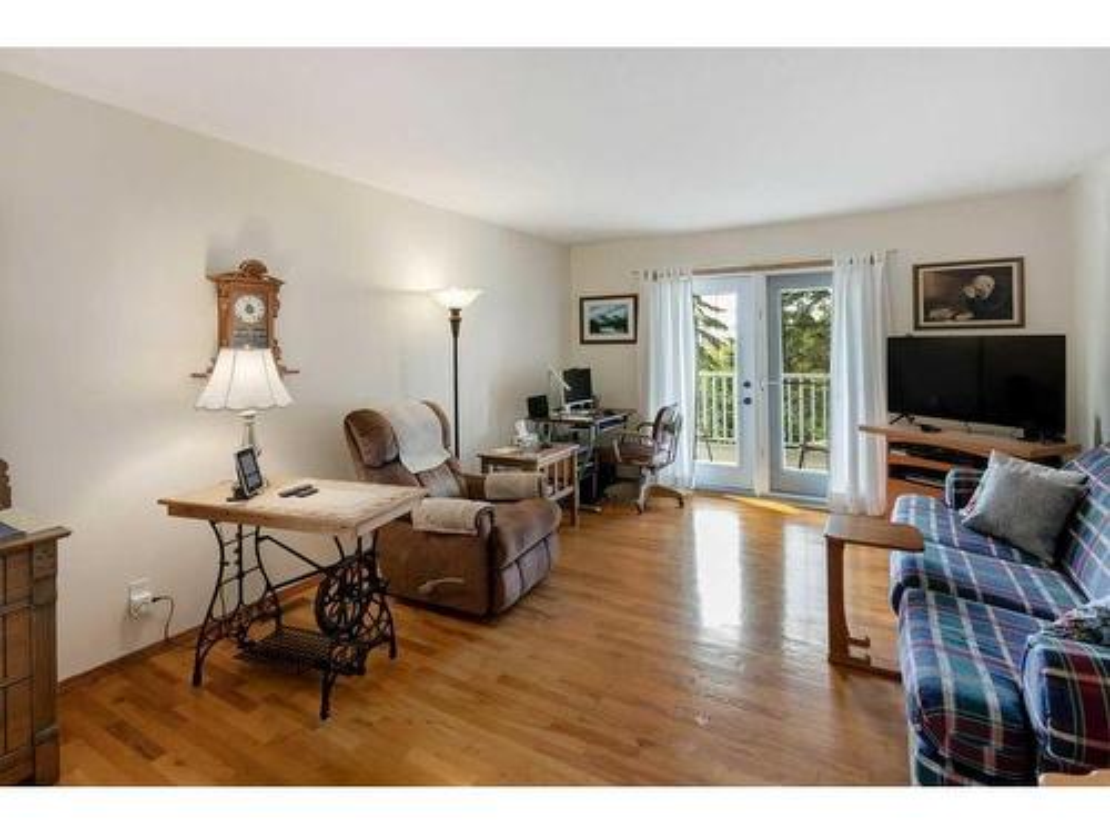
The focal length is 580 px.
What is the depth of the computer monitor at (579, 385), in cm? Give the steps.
Opposite edges: (577, 367), (577, 408)
Real span ≈ 37.0 cm
Span in the image = 408 - 367 = 41 px
Depth = focal length * real span / span in the image = 580 * 37.0 / 41 = 523.4 cm
